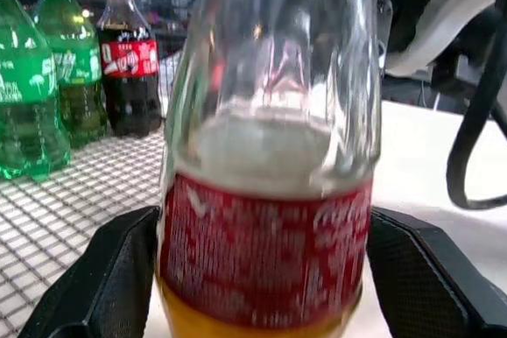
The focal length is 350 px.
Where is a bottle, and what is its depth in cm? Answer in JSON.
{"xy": [263, 227], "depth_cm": 6.5}
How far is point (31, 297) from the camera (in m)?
0.178
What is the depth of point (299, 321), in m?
0.071
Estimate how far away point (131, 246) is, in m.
0.079
